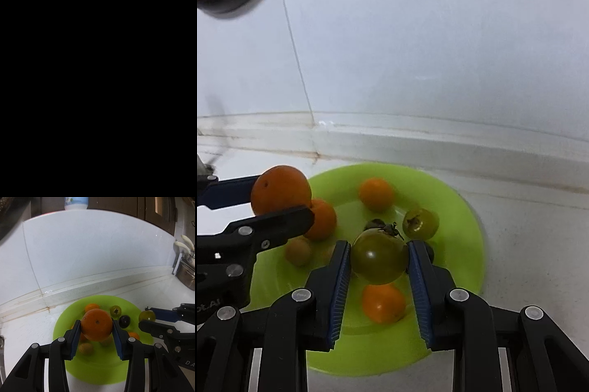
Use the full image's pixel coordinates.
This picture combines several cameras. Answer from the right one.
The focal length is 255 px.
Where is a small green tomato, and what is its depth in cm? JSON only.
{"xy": [420, 223], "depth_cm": 21.0}
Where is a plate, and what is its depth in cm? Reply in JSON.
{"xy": [462, 220], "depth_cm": 21.7}
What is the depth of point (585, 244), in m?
0.189
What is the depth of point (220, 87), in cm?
34.4
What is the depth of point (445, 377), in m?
0.135
